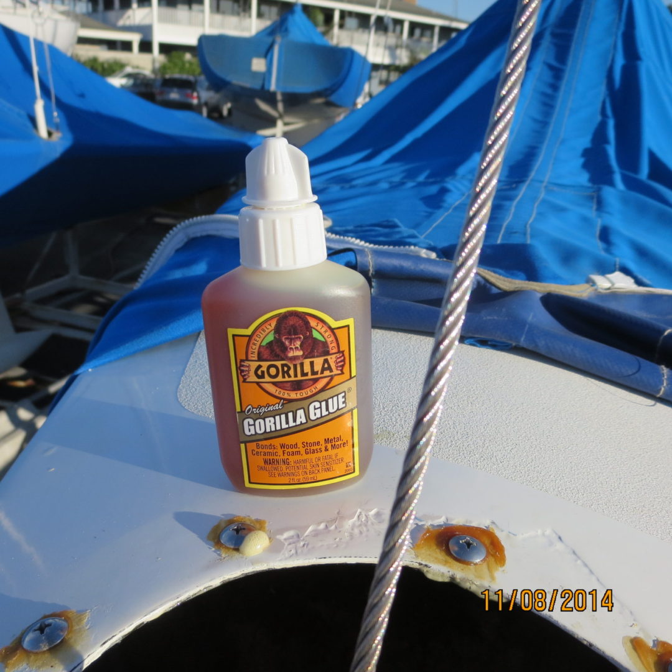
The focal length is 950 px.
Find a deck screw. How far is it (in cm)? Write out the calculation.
Pixel: (44, 634)
Opposite edges: (22, 646), (67, 622)
Apparent size = sqrt((67 - 22)^2 + (646 - 622)^2) = 51 px
True size ≈ 1.6 cm
Depth = focal length * true size / apparent size = 950 * 1.6 / 51 = 29.8 cm
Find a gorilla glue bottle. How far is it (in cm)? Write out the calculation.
Pixel: (288, 342)
Opposite edges: (275, 137), (299, 493)
Apparent size = sqrt((299 - 275)^2 + (493 - 137)^2) = 357 px
True size ≈ 11.9 cm
Depth = focal length * true size / apparent size = 950 * 11.9 / 357 = 31.7 cm
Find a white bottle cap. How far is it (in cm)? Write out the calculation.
Pixel: (280, 210)
Opposite edges: (274, 137), (285, 269)
Apparent size = sqrt((285 - 274)^2 + (269 - 137)^2) = 132 px
True size ≈ 4.3 cm
Depth = focal length * true size / apparent size = 950 * 4.3 / 132 = 30.9 cm
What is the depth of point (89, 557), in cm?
31.9
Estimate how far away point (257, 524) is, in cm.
32.9
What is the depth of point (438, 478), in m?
0.357
